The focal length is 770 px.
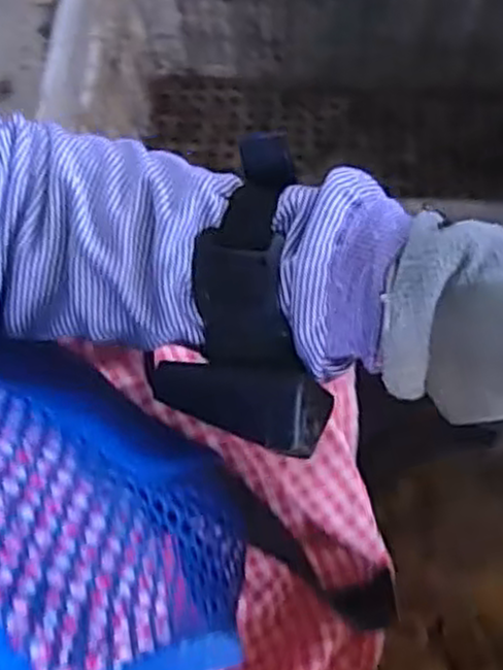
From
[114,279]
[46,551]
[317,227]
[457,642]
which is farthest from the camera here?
[457,642]

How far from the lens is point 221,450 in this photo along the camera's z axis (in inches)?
16.24

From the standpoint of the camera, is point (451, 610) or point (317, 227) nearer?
point (317, 227)

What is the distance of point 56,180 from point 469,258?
0.163 meters

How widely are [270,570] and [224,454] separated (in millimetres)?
69

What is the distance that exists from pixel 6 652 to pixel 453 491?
51.4 cm

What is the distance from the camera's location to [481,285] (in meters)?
0.260

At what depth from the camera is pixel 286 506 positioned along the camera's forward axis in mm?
420

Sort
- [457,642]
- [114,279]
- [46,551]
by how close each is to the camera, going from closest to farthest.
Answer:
[46,551], [114,279], [457,642]

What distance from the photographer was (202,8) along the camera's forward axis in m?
0.885

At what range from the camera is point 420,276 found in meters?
0.260

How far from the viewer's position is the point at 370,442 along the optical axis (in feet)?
2.257

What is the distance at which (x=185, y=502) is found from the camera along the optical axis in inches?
11.07

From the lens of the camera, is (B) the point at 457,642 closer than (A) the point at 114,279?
No

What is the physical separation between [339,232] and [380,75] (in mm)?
762

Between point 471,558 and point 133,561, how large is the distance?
0.433 meters

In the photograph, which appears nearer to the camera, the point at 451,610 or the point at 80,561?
the point at 80,561

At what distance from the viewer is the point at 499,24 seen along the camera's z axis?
86.4cm

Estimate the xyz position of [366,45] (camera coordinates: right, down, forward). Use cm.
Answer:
(14.1, -35.5, 91.2)

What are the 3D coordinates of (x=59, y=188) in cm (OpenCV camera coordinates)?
(-7.4, -5.8, 30.9)

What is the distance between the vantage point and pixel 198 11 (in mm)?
889

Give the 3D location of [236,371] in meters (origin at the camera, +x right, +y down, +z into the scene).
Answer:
(-0.005, 0.014, 0.310)

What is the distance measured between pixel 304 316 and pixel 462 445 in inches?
16.43
